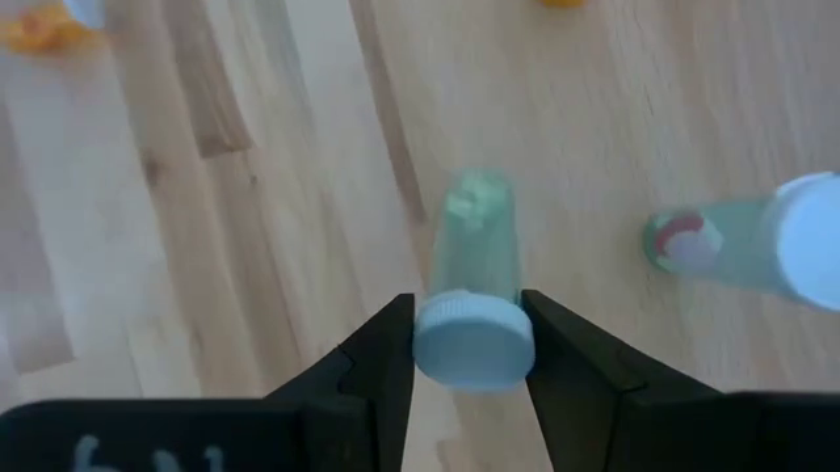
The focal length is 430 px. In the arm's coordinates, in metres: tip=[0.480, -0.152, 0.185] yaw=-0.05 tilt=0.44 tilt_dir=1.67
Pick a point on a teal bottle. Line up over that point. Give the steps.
Teal bottle: pixel (469, 249)
Spot straight below the gripper: (465, 310)
Gap right in the picture ~ 0.001 m
Gap up in the picture ~ 0.015 m
Picture right, in the arm's axes = (cos(yaw), sin(yaw)) = (cos(-0.05), sin(-0.05)) = (0.999, -0.050)
Picture up, in the arm's axes = (-sin(yaw), cos(yaw)) = (0.050, 0.999)
Move = gap right * picture right + gap up * picture up = 0.001 * (0.999, -0.050) + 0.015 * (0.050, 0.999) = (0.002, 0.015) m
Target = tip + move = (0.480, -0.152) + (0.002, 0.015) = (0.482, -0.137) m
Length of the move = sqrt(0.002**2 + 0.015**2) = 0.015 m
Lined up to begin with (within 0.02 m)? 0.015 < 0.02, so yes
